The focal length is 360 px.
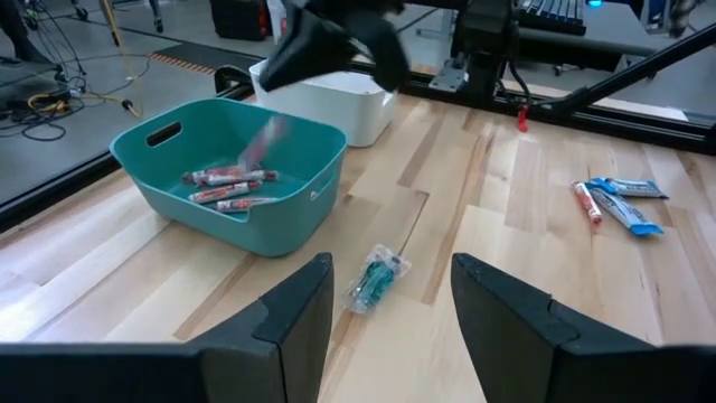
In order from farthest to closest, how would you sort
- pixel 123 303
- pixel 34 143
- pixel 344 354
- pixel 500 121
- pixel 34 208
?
pixel 34 143 > pixel 500 121 > pixel 34 208 > pixel 123 303 > pixel 344 354

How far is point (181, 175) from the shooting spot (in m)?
0.412

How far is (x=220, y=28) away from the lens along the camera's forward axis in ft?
11.967

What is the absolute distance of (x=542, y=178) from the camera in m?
0.464

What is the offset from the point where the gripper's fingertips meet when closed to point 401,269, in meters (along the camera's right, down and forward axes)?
(0.026, 0.040, 0.222)

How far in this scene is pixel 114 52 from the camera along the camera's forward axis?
3.264m

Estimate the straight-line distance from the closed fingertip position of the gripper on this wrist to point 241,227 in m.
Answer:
0.224

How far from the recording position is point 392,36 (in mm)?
261

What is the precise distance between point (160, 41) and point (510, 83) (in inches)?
155.86

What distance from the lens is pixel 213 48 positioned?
348.5cm

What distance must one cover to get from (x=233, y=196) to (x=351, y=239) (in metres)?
0.143

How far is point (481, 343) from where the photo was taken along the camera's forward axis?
0.280ft

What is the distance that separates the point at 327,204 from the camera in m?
0.362

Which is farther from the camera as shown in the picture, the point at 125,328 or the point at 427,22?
the point at 427,22

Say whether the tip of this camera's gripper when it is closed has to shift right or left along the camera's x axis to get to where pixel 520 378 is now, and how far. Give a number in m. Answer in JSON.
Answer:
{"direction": "right", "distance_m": 0.021}

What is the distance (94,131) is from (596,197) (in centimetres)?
261.0

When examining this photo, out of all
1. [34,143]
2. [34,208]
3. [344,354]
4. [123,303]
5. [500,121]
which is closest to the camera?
[344,354]

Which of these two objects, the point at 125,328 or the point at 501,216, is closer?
the point at 125,328

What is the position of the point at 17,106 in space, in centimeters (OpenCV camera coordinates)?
(-220.6, -62.7, 230.4)

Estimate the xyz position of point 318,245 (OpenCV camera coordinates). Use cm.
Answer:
(-4.2, 4.0, 35.3)

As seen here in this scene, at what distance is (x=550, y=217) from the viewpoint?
401mm

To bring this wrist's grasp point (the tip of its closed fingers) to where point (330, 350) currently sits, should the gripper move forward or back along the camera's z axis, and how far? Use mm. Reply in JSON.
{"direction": "forward", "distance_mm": 159}

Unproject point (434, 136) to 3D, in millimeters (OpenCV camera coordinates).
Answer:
(109, -102, 541)

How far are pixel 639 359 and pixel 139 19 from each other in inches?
192.93

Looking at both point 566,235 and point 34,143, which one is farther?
point 34,143

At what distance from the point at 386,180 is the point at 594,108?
1.371 feet

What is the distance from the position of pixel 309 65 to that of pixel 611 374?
0.319 meters
